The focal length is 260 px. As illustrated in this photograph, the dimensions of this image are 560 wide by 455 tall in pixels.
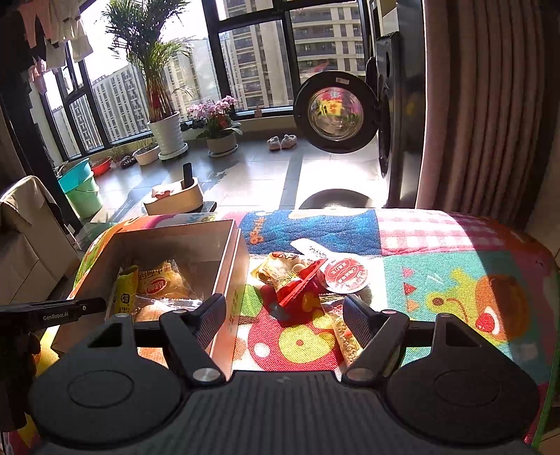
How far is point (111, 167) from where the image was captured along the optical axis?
2.611 m

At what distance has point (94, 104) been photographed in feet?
7.780

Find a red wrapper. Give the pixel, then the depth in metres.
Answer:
[301,284], 0.274 metres

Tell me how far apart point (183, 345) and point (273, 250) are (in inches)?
10.89

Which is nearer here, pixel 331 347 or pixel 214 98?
pixel 331 347

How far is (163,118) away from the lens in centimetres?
203.1

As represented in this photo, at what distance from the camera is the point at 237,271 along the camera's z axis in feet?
0.923

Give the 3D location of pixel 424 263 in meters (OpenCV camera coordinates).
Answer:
(0.171, 0.031, 0.286)

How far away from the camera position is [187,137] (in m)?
2.397

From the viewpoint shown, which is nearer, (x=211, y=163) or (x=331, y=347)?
(x=331, y=347)

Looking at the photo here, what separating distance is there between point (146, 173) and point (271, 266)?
92.90 inches

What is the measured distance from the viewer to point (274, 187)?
5.150ft

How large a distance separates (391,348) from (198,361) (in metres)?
0.055

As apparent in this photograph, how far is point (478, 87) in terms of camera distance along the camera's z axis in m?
0.319

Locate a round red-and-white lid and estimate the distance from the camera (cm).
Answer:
[345,274], 28.2 cm

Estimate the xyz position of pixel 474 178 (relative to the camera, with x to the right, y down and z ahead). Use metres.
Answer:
(0.400, -0.125, 0.433)

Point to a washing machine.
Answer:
[384,116]

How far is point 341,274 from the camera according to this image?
0.928 feet

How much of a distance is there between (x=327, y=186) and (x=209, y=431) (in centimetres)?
153.2

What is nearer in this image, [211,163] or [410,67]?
[410,67]
